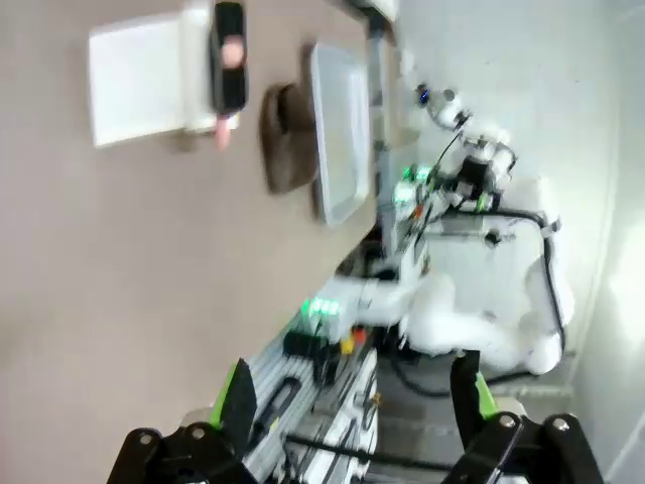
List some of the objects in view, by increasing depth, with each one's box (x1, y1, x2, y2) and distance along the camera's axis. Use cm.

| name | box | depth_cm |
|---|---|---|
| brown hat | [260, 84, 318, 194] | 54.5 |
| white plastic tray | [310, 43, 370, 226] | 76.4 |

